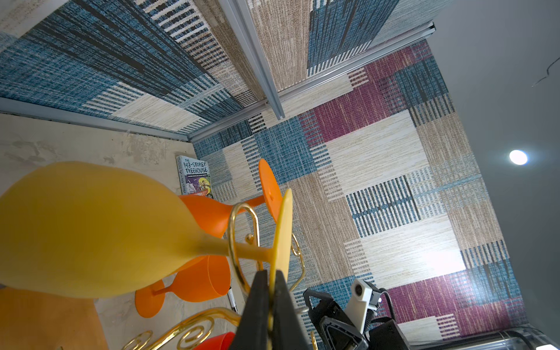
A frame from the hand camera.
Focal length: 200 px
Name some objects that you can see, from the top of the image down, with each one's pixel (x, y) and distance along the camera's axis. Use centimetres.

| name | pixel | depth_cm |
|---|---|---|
| book | [194, 176] | 67.4 |
| orange plastic wine glass | [209, 278] | 35.0 |

